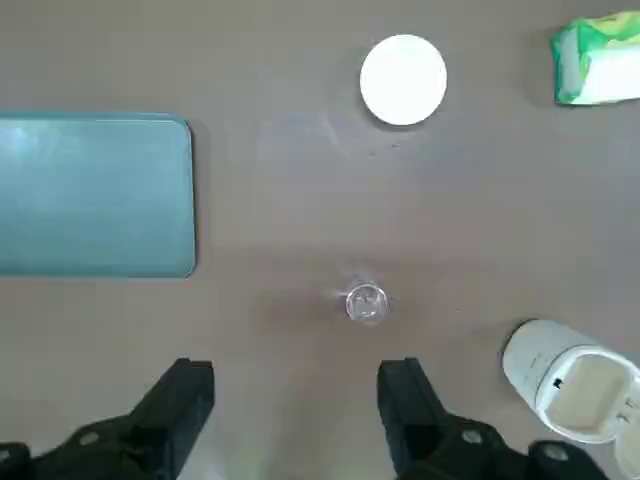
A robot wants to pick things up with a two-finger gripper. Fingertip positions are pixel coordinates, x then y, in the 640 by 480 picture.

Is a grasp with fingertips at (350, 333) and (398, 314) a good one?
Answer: No

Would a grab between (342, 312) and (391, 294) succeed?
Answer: Yes

